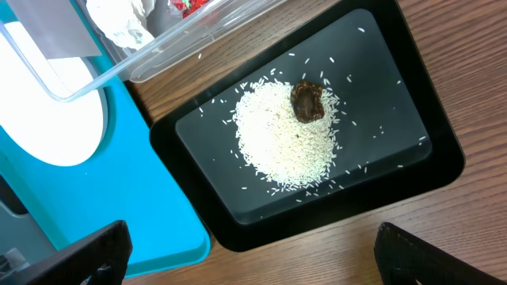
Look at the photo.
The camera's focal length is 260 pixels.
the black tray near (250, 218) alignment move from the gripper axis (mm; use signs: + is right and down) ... [-2, 164]
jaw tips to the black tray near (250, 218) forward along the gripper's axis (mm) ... 197
